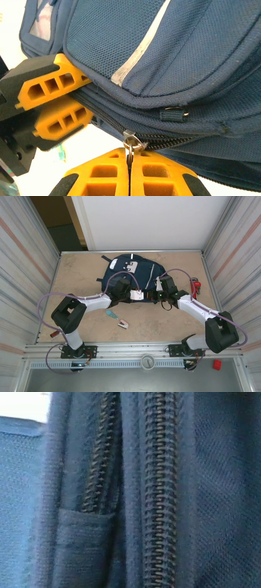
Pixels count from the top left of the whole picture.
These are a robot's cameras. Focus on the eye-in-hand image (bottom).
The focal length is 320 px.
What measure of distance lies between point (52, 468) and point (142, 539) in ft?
0.107

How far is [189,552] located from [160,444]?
2.6cm

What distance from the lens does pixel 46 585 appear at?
0.086 metres

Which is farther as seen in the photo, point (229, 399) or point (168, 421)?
point (229, 399)

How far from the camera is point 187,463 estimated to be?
0.075m

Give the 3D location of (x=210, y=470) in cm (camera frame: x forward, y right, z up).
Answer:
(11.7, 2.9, 0.7)

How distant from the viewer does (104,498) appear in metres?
0.093

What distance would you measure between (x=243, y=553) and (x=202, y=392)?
63mm

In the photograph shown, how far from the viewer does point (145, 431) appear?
0.074 metres

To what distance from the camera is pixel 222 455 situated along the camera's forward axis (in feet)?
0.394

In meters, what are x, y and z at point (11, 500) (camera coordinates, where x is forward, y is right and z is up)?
(0.140, -0.050, -0.005)

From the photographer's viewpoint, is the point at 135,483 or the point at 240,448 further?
the point at 240,448

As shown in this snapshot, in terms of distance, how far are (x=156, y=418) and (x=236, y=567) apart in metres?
0.066

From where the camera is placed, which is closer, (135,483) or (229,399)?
(135,483)

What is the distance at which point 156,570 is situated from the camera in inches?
2.84

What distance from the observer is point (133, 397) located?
77mm

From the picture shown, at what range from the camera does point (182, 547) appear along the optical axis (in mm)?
74
